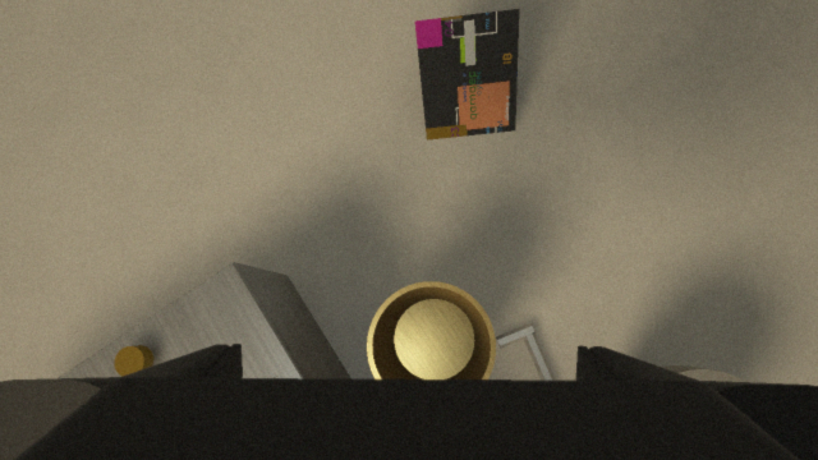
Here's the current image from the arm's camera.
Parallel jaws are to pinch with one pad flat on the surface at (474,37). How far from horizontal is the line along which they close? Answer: Approximately 37°
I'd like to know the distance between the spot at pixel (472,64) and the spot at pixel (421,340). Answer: Approximately 13.1 cm
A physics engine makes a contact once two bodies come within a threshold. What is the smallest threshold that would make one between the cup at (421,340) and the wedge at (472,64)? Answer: Approximately 8.0 cm
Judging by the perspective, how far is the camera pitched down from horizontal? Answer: Approximately 80°
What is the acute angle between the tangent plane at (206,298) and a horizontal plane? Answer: Approximately 0°
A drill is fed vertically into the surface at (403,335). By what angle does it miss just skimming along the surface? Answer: Approximately 89°
